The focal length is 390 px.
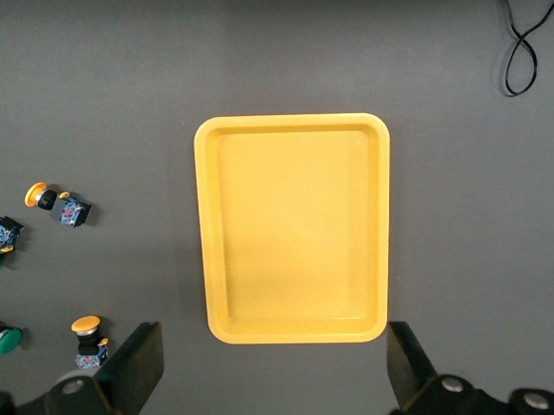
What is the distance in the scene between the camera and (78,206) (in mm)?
568

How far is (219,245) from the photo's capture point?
0.572 m

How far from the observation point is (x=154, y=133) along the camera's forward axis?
1.840 feet

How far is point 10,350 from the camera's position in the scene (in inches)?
25.62

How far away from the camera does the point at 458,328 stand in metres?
0.584

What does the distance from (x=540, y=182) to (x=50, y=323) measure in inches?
30.92

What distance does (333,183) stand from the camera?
0.551 metres

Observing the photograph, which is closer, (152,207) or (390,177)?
(390,177)

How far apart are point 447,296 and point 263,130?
1.217ft

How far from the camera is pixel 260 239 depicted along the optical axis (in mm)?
576

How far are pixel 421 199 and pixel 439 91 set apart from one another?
0.152 meters

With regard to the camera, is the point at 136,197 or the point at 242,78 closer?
the point at 242,78

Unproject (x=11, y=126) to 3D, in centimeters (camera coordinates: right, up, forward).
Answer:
(-39.2, 12.0, 57.6)

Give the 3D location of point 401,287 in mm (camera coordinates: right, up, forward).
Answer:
(189, -121, 578)

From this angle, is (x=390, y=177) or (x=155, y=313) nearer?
(x=390, y=177)

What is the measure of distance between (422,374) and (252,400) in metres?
0.595

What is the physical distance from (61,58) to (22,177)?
0.618 ft

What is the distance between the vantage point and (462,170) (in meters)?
0.537

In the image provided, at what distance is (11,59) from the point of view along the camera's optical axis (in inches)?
21.91

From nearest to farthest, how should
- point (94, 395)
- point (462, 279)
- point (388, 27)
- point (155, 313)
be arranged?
point (94, 395), point (388, 27), point (462, 279), point (155, 313)

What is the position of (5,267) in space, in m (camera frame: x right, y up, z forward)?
(-0.429, -0.095, 0.623)

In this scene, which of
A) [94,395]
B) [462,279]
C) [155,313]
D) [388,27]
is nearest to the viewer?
[94,395]

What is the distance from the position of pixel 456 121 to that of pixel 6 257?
712 mm
